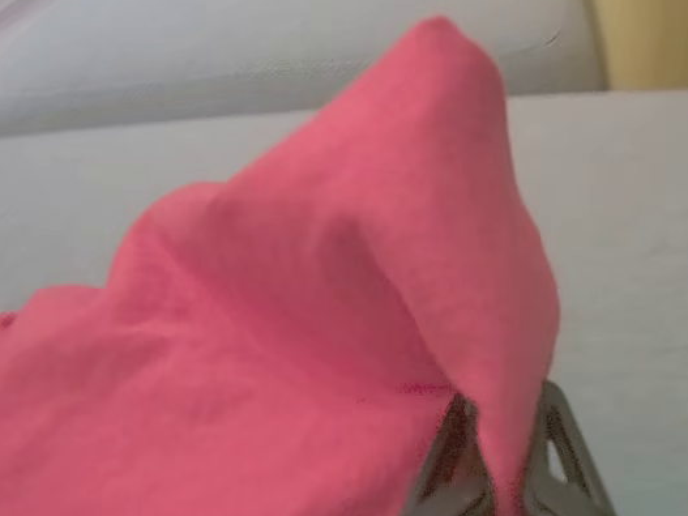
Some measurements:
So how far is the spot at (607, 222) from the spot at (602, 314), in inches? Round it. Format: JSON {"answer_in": 2}
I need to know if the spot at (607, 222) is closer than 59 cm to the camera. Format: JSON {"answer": true}
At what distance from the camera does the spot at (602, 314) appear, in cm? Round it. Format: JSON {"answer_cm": 21}
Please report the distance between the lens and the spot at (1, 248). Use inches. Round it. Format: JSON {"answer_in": 13}
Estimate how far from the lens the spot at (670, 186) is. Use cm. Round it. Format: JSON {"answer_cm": 26}
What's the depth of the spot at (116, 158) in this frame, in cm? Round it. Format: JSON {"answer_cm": 38}
